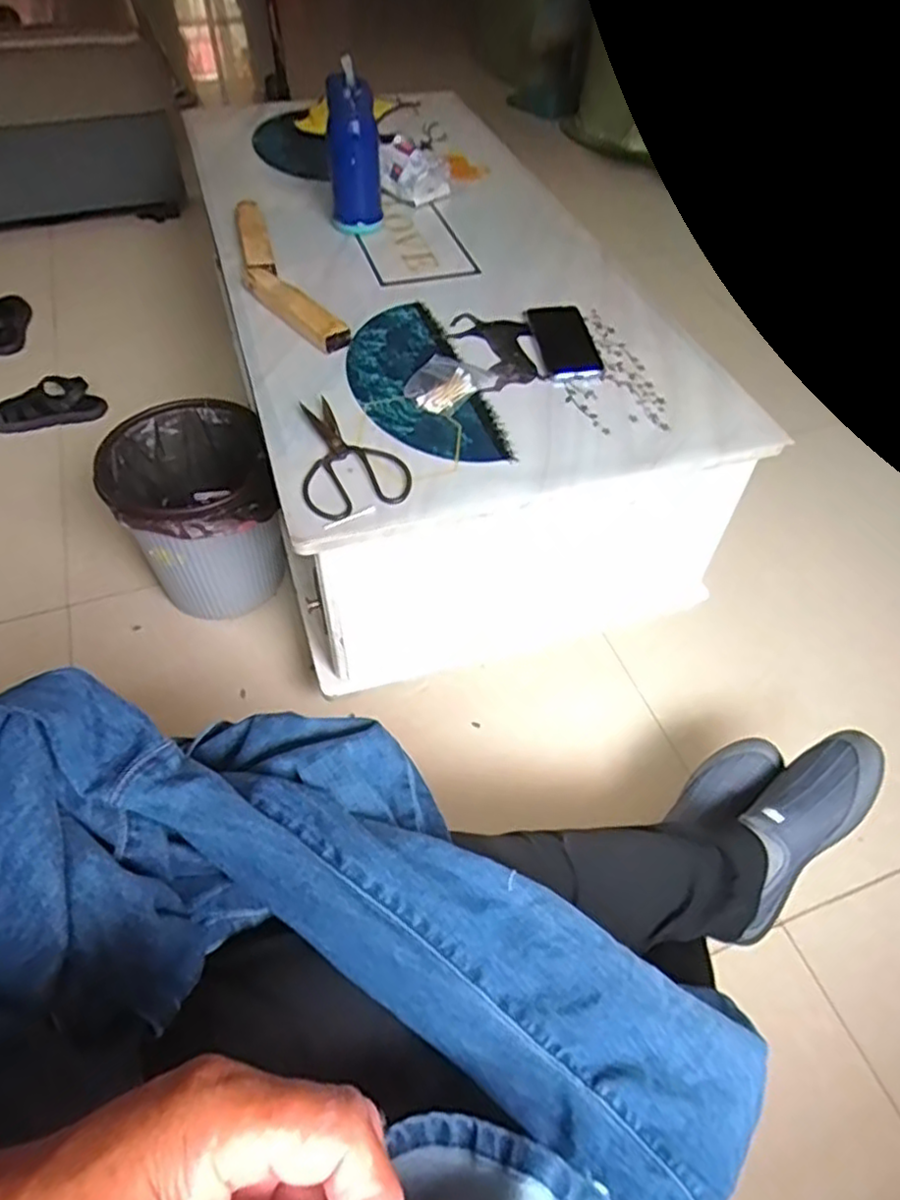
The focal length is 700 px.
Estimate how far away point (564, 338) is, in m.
0.954
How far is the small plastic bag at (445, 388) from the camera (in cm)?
88.5
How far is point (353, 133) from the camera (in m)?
1.035
